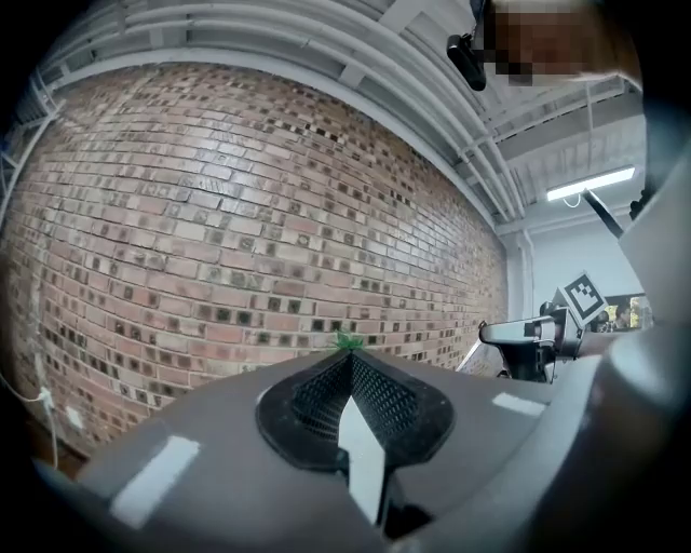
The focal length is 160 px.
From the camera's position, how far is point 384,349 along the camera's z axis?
727 mm

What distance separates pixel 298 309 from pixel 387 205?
679 mm

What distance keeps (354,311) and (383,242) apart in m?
0.364

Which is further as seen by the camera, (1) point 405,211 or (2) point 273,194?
(1) point 405,211

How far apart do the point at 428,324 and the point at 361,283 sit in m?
0.543

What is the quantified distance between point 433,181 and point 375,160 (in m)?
0.621

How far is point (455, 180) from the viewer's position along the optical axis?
1360mm

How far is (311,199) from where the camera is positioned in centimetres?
61.9

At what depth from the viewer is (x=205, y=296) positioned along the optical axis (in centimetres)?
41.5

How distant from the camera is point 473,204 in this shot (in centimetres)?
155.5

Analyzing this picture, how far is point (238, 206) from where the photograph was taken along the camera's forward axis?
48.2 cm

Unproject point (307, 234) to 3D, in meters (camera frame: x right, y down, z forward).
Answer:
(-0.150, -0.147, 0.598)

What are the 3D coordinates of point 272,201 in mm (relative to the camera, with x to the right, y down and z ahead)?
(-275, -268, 543)

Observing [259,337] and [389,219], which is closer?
[259,337]

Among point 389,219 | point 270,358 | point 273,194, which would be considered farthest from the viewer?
point 389,219

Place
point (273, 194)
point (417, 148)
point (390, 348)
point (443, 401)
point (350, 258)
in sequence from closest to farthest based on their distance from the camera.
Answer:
point (443, 401) < point (273, 194) < point (350, 258) < point (390, 348) < point (417, 148)

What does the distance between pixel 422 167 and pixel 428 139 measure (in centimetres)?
79.4

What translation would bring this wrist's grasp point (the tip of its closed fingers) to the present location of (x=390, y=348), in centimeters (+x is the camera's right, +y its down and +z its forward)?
(20.5, 31.4, 63.4)

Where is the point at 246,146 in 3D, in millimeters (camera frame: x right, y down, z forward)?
(-406, -518, 497)

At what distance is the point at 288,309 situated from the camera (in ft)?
1.779

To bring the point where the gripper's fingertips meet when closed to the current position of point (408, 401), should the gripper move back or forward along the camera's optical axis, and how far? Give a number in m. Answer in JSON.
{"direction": "back", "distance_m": 0.056}

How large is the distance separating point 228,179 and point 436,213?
1255 millimetres

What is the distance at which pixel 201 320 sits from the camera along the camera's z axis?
1.312ft

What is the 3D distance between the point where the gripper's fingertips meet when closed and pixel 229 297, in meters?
0.514

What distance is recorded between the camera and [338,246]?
0.658 meters

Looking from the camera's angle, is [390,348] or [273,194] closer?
[273,194]

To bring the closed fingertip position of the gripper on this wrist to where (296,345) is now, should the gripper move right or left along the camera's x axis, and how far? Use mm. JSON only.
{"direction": "left", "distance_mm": 188}
